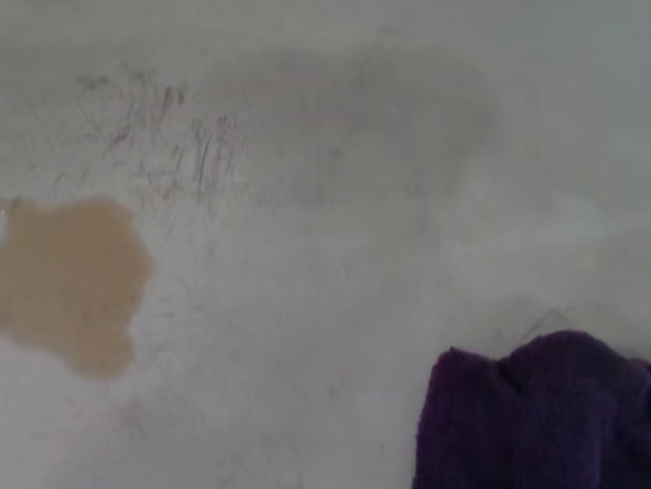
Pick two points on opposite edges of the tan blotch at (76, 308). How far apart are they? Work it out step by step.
True size: about 6.3 cm
Edge pixels: (76, 200), (76, 371)
Size in pixels = 371 - 200 = 171 px
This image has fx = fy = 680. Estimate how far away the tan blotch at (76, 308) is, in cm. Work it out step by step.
Distance = focal length * true size / size in pixels = 680 * 6.3 / 171 = 25.1 cm
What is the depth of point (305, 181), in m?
0.252
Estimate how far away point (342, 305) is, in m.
0.231
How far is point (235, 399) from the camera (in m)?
0.220
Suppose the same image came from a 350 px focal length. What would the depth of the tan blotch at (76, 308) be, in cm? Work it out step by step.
Distance = focal length * true size / size in pixels = 350 * 6.3 / 171 = 12.9 cm
